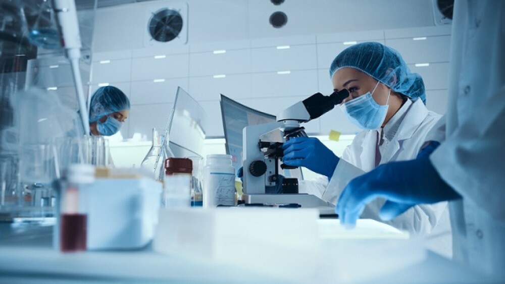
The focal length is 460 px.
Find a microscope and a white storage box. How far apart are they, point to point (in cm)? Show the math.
Microscope: pixel (272, 153), depth ~ 118.2 cm
White storage box: pixel (242, 237), depth ~ 49.0 cm
Gap across the image ~ 9.6 cm
Depth gap = 118.2 - 49.0 = 69.2 cm
Straight-line distance = sqrt(gap across the image**2 + depth gap**2) = sqrt(9.6**2 + 69.2**2) = 69.9 cm
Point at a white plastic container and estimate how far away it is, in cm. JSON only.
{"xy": [121, 212], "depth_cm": 53.1}
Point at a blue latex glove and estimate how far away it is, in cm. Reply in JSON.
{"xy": [394, 188], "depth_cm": 69.7}
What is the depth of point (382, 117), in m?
1.598
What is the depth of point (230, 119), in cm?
153.4
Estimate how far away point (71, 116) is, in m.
0.990
